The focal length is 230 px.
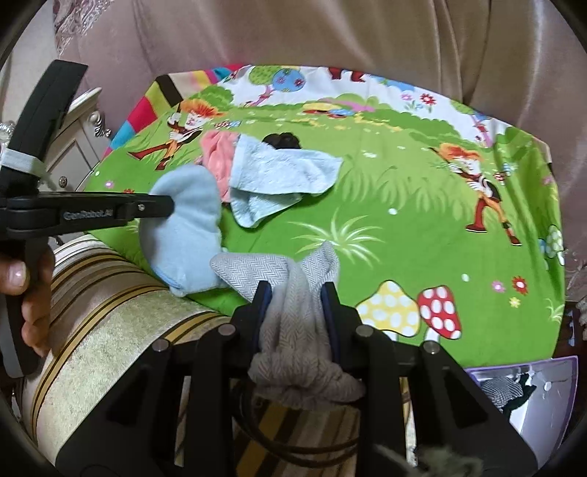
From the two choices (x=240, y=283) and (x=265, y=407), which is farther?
(x=240, y=283)

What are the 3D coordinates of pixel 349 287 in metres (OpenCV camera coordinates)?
(0.049, 0.055, 0.202)

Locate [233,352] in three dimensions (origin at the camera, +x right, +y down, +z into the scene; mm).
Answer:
(-23, 46, 72)

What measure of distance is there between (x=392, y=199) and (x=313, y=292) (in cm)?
20.6

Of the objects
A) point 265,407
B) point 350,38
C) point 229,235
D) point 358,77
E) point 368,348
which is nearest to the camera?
point 368,348

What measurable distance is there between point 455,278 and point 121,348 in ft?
1.02

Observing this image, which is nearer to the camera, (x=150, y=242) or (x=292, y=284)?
(x=292, y=284)

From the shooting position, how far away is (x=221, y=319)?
0.17m

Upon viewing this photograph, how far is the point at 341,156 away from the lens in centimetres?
33.6

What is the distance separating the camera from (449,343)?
0.15 m

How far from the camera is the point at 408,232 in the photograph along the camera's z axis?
0.24m

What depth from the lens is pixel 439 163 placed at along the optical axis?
0.33 meters

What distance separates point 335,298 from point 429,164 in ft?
1.09

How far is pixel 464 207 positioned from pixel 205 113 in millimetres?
586

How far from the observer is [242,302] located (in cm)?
19.8

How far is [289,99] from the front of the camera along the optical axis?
0.53m

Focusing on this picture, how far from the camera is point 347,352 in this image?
0.07m

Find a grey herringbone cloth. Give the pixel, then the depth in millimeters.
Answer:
[294, 330], 87 millimeters
